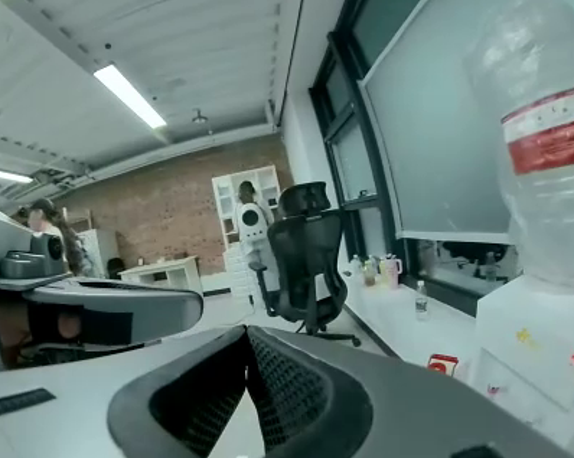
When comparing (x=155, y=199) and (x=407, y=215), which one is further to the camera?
(x=155, y=199)

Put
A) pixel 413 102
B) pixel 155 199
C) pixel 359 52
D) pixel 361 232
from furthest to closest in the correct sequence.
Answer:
pixel 155 199, pixel 361 232, pixel 359 52, pixel 413 102

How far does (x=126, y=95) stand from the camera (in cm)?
143.6

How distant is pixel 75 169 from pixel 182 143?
6.476 ft

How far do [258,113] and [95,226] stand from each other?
140.20 inches

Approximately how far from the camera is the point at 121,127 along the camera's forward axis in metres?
2.259

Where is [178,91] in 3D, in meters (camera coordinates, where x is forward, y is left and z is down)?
(2.125, 1.259, -1.677)

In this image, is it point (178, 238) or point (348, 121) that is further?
point (178, 238)

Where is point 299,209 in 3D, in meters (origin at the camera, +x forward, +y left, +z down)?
(1.208, -0.069, -0.108)

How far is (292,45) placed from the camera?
1.676m

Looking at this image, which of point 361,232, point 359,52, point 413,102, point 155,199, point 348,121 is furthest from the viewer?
point 155,199

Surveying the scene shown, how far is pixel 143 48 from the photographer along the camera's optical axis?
4.304ft

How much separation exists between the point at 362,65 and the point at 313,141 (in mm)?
1083

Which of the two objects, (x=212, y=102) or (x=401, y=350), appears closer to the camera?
(x=401, y=350)

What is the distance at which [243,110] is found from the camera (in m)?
3.040

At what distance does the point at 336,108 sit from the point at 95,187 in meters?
4.148

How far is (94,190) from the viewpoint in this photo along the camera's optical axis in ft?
9.819

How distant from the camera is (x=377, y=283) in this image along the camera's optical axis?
1.756 m

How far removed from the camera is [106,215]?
305.2cm

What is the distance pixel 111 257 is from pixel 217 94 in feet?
10.301

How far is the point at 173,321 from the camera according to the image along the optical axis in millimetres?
107

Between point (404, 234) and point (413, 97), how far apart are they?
36.86 inches

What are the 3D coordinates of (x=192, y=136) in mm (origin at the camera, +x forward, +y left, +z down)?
(3250, 1558, -1586)
